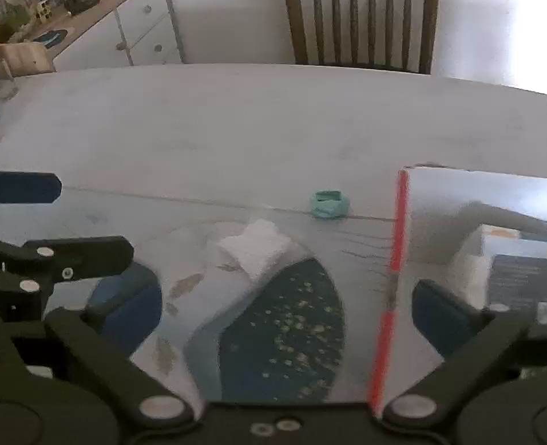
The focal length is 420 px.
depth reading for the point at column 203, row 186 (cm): 48
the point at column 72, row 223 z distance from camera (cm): 46
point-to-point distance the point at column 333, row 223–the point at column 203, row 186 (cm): 16
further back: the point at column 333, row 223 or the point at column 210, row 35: point at column 210, row 35
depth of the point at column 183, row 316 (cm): 37
